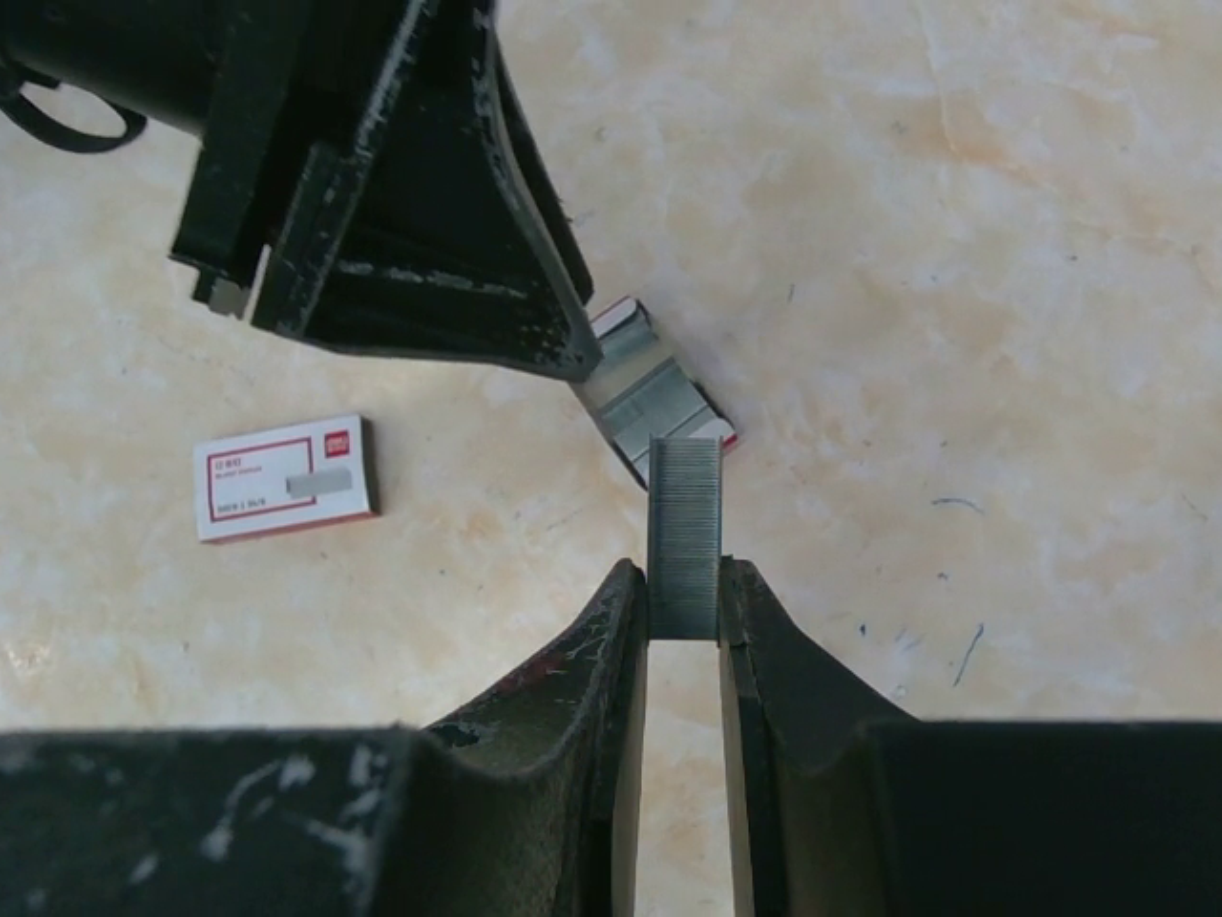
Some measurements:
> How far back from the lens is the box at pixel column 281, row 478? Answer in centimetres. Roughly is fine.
32 centimetres
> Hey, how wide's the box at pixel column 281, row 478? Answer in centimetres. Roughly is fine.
4 centimetres
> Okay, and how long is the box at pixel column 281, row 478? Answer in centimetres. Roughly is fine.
7 centimetres
